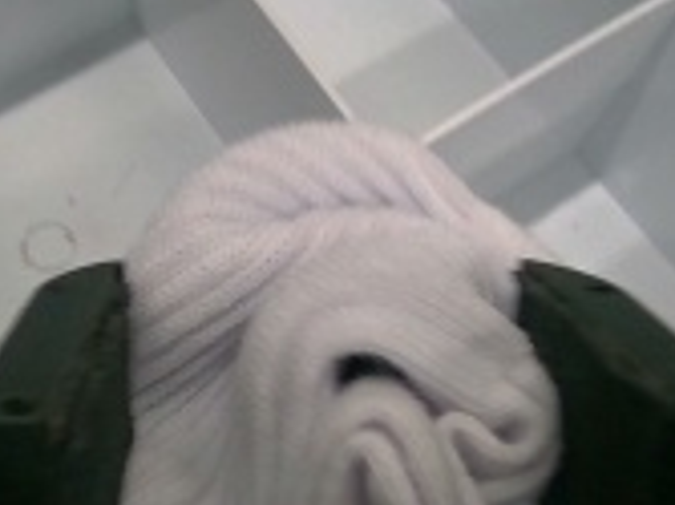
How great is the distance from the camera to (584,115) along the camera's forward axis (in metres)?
0.168

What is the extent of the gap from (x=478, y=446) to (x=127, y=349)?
0.121ft

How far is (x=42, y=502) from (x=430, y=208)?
5.3 cm

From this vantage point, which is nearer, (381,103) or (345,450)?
(345,450)

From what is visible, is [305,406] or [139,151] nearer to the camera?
[305,406]

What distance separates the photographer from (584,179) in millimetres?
189

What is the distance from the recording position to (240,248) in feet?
0.307

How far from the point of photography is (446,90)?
195mm

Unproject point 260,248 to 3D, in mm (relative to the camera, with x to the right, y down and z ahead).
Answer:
(-8, 0, 93)

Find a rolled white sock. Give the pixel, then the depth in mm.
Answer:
(345, 406), 83 mm

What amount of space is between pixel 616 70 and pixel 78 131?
0.104 meters

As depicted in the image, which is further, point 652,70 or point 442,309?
point 652,70

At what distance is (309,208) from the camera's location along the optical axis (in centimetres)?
9.8

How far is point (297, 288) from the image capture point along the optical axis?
9.0cm

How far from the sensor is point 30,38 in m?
0.173

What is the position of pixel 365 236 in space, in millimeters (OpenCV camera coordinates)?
(3, -2, 94)

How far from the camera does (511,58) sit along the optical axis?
19.4 centimetres

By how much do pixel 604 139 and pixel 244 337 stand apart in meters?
0.113
